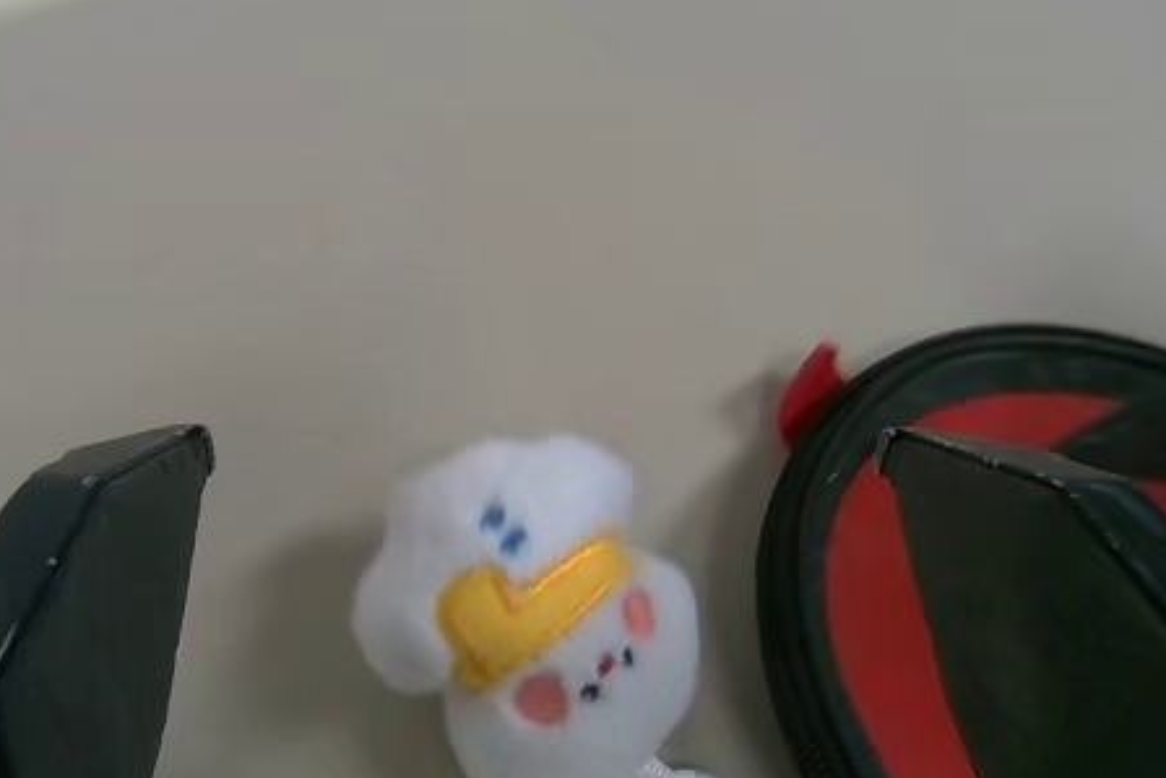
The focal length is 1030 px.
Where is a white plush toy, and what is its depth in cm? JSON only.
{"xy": [508, 602], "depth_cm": 17.0}
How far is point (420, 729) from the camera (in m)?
0.19
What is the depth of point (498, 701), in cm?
17.1
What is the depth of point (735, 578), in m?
0.21
